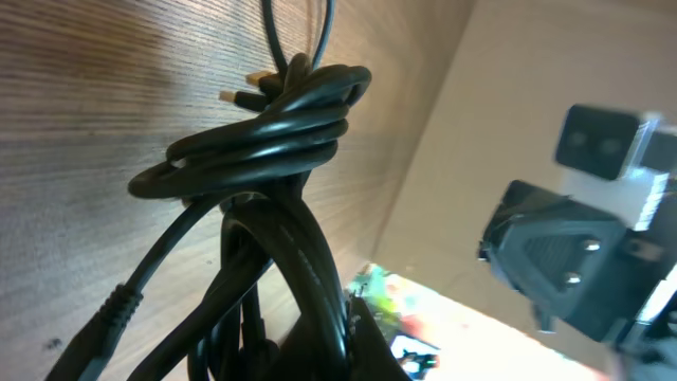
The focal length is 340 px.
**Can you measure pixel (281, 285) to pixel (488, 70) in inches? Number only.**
27.9

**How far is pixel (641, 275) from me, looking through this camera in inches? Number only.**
7.4

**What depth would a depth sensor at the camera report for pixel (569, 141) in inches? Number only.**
8.6

